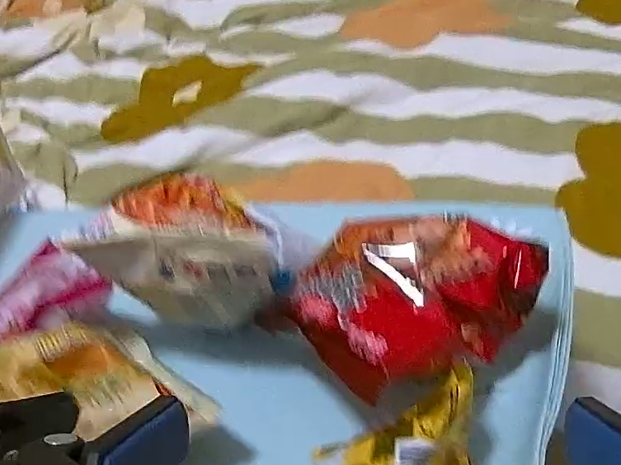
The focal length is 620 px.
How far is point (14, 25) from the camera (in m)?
1.049
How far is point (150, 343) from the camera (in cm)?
32.5
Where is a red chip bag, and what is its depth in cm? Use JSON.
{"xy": [397, 299], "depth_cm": 24.7}
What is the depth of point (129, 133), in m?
0.834
